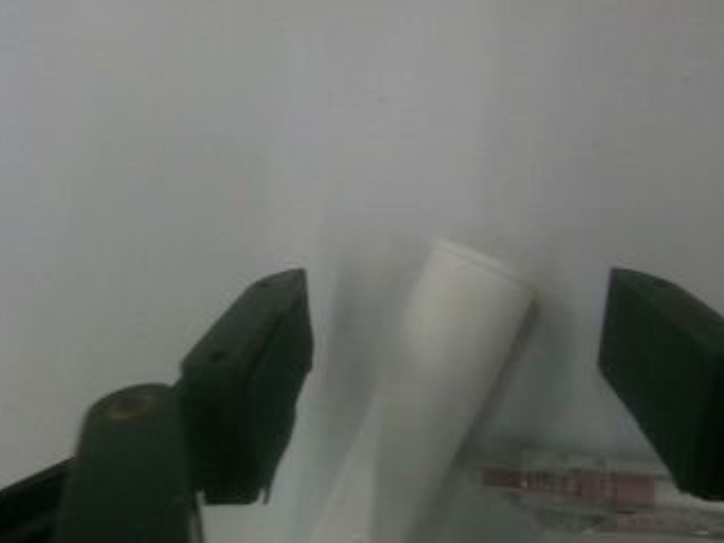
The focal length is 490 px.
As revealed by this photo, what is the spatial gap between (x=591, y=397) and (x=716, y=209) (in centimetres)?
5.5

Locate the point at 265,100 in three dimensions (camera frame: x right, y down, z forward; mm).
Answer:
(-25, -46, 134)

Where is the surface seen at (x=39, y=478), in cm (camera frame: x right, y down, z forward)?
(-3.9, 2.5, 6.4)

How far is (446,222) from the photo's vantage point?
12.2cm

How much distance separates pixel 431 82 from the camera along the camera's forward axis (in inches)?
4.95

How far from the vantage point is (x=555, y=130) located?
11.9 cm

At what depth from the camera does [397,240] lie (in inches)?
4.90

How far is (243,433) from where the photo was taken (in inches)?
2.67

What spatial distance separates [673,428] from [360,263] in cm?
7.8

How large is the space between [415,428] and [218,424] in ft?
0.208

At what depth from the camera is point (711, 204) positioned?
11.1 centimetres

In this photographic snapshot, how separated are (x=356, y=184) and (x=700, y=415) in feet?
0.297

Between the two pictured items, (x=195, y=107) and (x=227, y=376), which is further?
(x=195, y=107)

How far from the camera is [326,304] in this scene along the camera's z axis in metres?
0.127

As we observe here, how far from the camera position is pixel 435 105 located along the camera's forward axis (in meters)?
0.125

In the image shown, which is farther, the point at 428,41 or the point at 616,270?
the point at 428,41

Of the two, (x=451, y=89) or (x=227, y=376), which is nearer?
(x=227, y=376)
